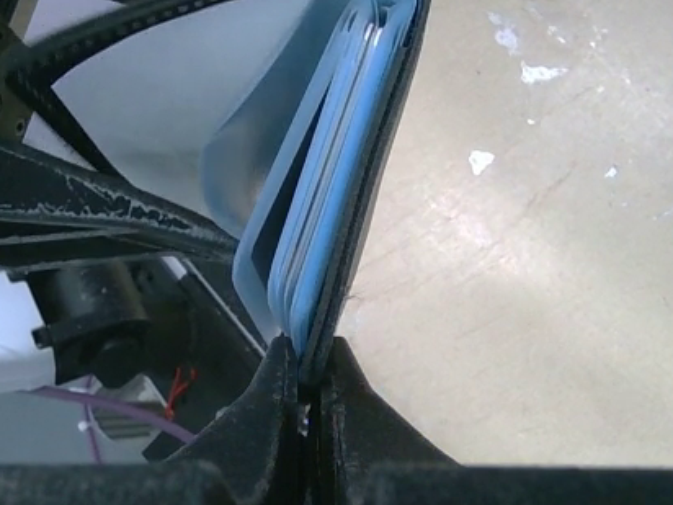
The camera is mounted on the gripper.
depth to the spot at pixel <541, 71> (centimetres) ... 45.1
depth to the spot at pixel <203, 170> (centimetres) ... 15.2
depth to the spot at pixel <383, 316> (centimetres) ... 46.0
